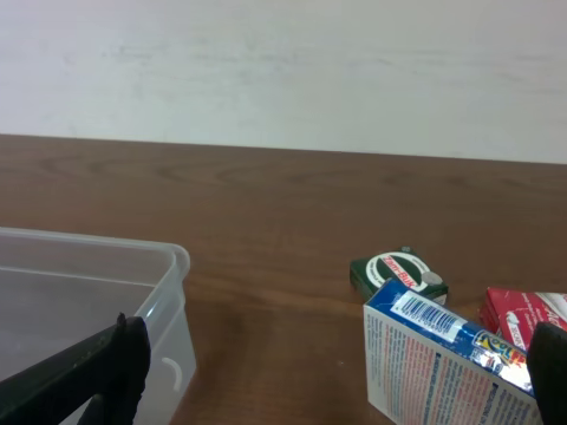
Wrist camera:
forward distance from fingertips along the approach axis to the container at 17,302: 20 cm.
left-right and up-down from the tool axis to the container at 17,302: Left: 29 cm, down: 14 cm.
